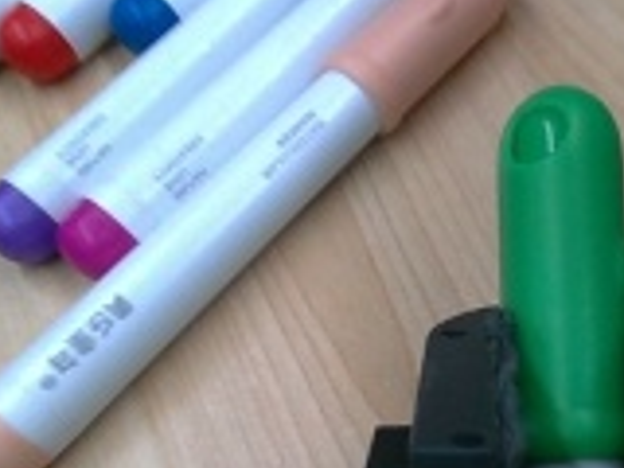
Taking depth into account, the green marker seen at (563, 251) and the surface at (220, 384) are 7.1cm apart.
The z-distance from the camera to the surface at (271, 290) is 15.7cm.
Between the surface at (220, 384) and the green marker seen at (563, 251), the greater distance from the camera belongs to the surface at (220, 384).
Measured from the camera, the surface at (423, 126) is 17.0cm away.
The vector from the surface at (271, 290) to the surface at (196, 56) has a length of 4.8cm.
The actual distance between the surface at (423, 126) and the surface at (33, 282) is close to 7.8cm.
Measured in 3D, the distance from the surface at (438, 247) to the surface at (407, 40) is 4.0cm.
